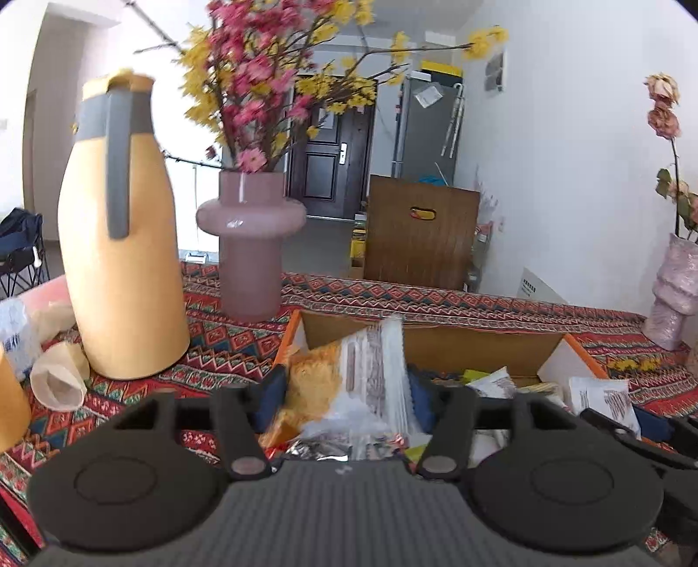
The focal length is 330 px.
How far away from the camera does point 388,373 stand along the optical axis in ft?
0.449

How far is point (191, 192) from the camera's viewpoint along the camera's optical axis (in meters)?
2.493

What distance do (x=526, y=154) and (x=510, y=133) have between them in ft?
0.915

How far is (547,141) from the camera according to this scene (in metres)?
1.201

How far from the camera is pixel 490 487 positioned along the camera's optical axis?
0.049 metres

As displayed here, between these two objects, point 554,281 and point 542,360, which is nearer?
point 542,360

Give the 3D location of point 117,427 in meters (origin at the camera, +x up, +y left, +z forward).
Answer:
(-0.036, 0.060, 0.064)

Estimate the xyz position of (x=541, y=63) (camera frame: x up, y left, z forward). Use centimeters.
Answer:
(116.0, -100.1, 113.2)

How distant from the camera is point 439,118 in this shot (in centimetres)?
256.9

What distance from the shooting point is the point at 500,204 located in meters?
1.771

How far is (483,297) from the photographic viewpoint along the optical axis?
600mm

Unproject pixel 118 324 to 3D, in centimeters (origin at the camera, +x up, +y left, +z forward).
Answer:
(-3.3, 22.0, 26.0)

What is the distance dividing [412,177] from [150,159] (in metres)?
2.855

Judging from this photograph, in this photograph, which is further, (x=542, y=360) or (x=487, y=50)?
(x=542, y=360)

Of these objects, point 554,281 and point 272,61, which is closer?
point 272,61

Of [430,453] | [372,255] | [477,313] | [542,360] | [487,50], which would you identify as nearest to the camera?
[430,453]

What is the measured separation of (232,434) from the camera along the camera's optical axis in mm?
71

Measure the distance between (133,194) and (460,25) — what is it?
11.757 ft

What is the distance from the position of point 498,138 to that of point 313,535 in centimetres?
224.2

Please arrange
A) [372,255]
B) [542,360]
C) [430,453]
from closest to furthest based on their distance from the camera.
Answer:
[430,453] → [542,360] → [372,255]

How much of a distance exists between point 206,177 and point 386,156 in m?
2.581

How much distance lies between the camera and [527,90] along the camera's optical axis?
1325mm

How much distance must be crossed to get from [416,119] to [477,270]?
1.522m
